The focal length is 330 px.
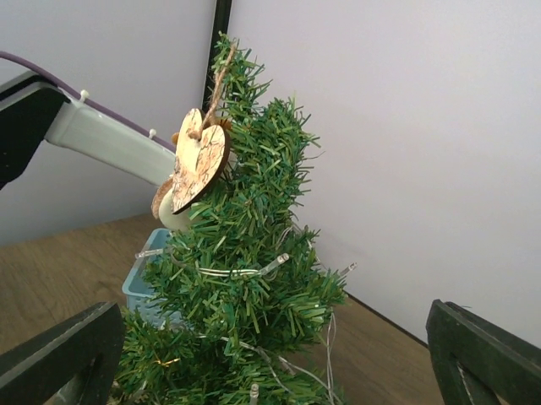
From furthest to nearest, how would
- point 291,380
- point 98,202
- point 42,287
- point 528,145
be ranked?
point 98,202 > point 42,287 > point 528,145 > point 291,380

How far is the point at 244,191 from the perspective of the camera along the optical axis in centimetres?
21.6

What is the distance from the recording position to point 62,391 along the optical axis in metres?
0.079

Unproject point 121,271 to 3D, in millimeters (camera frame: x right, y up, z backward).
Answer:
(-308, -144, -685)

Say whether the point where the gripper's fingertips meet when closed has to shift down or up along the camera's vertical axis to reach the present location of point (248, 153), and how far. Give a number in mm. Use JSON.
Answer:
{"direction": "up", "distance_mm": 68}

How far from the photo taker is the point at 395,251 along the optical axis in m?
0.719

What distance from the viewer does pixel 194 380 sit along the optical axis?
9.52 inches

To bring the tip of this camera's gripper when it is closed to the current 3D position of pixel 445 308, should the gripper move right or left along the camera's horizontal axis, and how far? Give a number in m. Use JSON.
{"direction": "right", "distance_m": 0.045}

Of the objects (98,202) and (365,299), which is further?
(98,202)

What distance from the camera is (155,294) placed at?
255 millimetres

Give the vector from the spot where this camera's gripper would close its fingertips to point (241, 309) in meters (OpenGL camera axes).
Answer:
(-0.019, -0.033, -0.113)

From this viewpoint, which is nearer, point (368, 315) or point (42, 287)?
point (42, 287)

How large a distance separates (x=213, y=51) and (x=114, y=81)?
291mm

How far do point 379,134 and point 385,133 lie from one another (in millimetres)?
13

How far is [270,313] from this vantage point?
24.7cm

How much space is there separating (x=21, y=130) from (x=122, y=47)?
0.505 meters

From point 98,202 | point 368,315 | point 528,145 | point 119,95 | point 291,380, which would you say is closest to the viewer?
point 291,380

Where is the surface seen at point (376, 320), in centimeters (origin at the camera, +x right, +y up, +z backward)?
(23.7, -26.0, -72.2)

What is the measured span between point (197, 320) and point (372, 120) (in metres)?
0.587

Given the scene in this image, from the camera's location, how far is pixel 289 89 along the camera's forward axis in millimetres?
811

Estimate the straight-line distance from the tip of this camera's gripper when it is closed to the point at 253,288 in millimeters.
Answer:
116

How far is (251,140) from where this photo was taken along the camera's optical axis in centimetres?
22.4

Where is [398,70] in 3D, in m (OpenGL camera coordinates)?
(0.255, 0.260, -0.643)

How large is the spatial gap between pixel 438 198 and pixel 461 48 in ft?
0.895

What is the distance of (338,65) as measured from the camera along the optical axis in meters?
0.719

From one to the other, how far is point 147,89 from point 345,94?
1.616 ft
